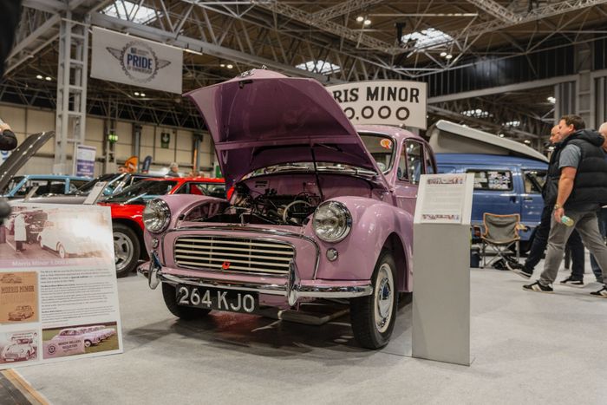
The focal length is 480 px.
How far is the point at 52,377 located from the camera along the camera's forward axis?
2.58 m

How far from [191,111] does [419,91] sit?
90.3 ft

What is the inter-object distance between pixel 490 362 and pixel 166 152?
3183cm

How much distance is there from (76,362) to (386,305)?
198 cm

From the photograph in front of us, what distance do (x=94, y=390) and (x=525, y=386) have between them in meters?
2.26

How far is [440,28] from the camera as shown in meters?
16.6

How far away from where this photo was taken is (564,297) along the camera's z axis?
516 cm

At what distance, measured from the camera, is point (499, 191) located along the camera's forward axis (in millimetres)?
8906

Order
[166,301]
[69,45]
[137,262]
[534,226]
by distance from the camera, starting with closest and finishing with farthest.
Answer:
[166,301] < [137,262] < [534,226] < [69,45]

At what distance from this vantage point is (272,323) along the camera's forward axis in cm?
387

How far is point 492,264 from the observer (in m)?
7.65

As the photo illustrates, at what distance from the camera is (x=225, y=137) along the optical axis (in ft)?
13.6

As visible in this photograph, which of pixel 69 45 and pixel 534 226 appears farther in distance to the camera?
pixel 69 45

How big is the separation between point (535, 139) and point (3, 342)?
32198mm

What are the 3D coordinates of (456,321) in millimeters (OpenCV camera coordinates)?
(936, 726, 2930)

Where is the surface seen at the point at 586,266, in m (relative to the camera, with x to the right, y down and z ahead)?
(4.69, 1.06, 7.94)

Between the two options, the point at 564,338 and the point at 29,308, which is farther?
the point at 564,338

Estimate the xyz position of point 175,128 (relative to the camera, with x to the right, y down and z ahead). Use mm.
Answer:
(-8790, -5065, 32938)

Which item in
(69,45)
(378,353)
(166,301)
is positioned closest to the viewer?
(378,353)

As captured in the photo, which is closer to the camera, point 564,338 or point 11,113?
point 564,338

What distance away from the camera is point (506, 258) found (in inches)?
291

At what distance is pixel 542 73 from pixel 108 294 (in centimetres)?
1978

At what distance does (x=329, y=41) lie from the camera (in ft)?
60.6
